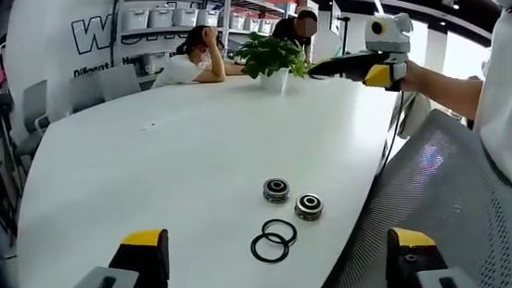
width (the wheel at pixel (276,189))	40 mm
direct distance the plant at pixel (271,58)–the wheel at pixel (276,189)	761 mm
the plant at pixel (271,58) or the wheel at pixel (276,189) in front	The wheel
